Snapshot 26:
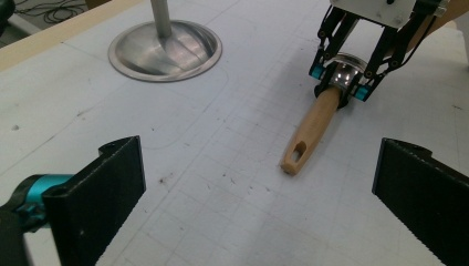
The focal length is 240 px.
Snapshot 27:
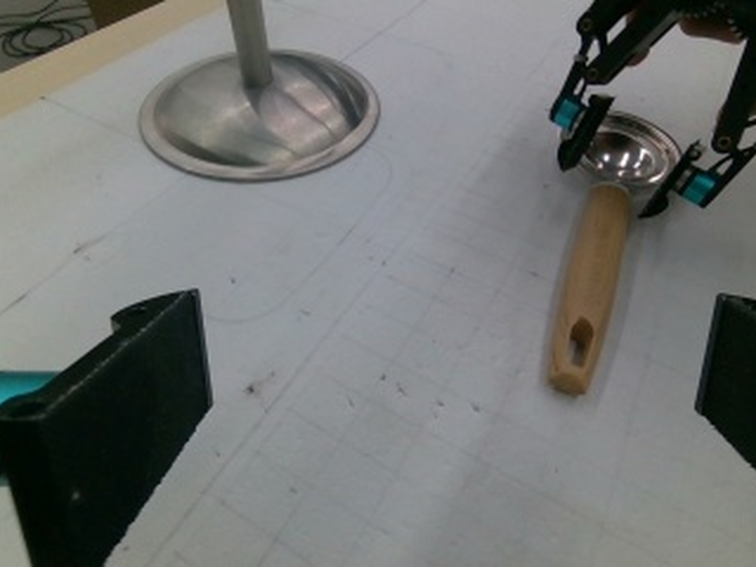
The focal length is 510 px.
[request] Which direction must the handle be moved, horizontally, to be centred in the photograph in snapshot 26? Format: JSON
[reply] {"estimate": "left"}
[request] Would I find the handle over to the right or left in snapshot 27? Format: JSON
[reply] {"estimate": "right"}
